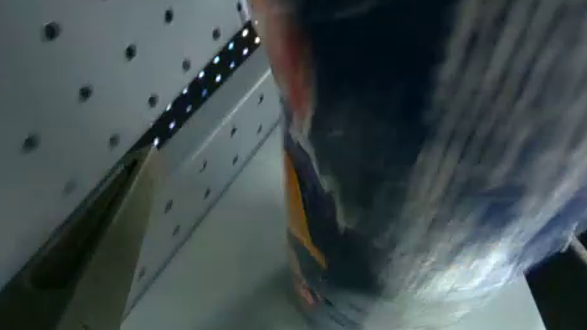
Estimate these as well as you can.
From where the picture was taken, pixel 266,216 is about 23.3 centimeters away.
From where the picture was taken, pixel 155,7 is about 15.3 centimeters away.
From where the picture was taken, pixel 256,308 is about 20.2 centimeters away.
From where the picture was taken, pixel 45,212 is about 14.2 centimeters away.
